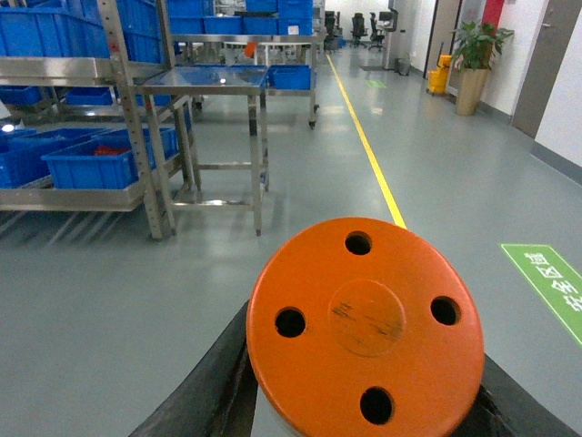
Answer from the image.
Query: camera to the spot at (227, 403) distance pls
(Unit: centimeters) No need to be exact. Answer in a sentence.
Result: The spot at (227, 403) lies at roughly 6cm from the camera.
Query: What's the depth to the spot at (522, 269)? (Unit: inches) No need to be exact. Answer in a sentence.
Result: The distance between the lens and the spot at (522, 269) is 70in.
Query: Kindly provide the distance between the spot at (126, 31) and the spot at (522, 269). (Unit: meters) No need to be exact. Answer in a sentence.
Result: The distance separating the spot at (126, 31) and the spot at (522, 269) is roughly 2.21m.
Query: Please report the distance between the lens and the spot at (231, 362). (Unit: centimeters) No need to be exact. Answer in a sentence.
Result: The depth of the spot at (231, 362) is 7cm.
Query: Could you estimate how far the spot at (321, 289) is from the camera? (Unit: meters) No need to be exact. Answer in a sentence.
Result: The camera is separated from the spot at (321, 289) by 0.07m.
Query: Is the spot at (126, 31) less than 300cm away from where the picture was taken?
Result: yes
